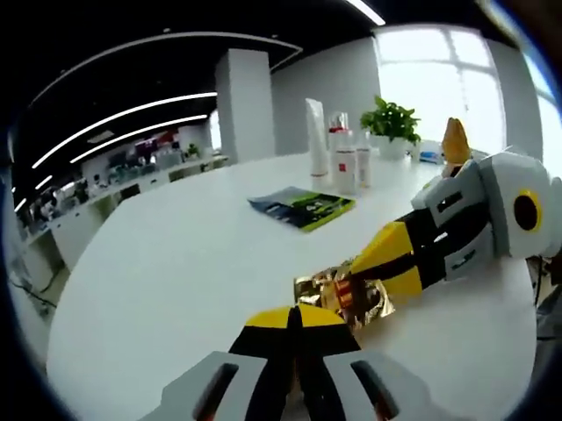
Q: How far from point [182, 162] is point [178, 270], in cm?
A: About 325.4cm, straight-line.
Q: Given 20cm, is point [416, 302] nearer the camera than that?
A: yes
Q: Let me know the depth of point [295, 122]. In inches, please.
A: Close to 121.2in.
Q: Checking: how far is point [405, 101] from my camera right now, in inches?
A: Its depth is about 65.0in.
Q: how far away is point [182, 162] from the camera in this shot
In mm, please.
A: Approximately 2705mm.
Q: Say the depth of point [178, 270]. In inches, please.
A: 6.6in from the camera.
